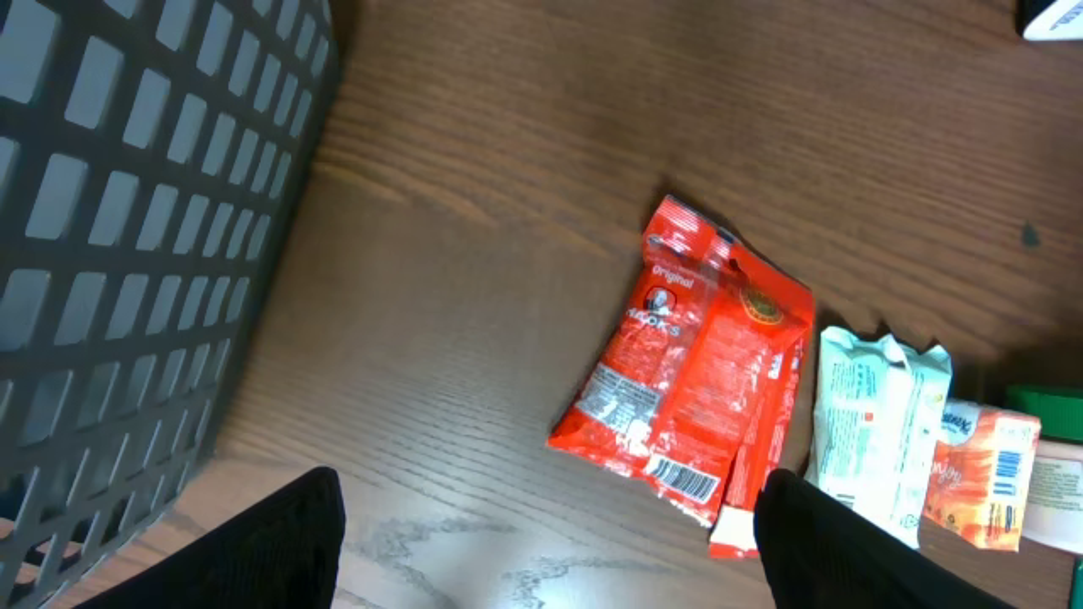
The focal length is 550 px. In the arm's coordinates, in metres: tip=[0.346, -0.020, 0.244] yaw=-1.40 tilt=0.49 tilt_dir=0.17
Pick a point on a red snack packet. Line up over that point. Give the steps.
Red snack packet: at (670, 396)
Spot straight below the gripper: (542, 370)
Gap right in the image ≈ 0.074 m
Gap up in the image ≈ -0.011 m
Image right, in the arm's axes = (cos(yaw), sin(yaw)) = (cos(-1.40), sin(-1.40)) = (0.170, -0.985)
Image up, in the arm's axes = (-sin(yaw), cos(yaw)) = (0.985, 0.170)
Move = gap right * image right + gap up * image up = 0.074 * (0.170, -0.985) + (-0.011) * (0.985, 0.170) = (0.002, -0.075) m
Target = tip + move = (0.346, -0.020) + (0.002, -0.075) = (0.348, -0.095) m
Distance to move = sqrt(0.002^2 + (-0.075)^2) = 0.075 m
Lined up to begin with (within 0.02 m)? 0.075 >= 0.02, so no
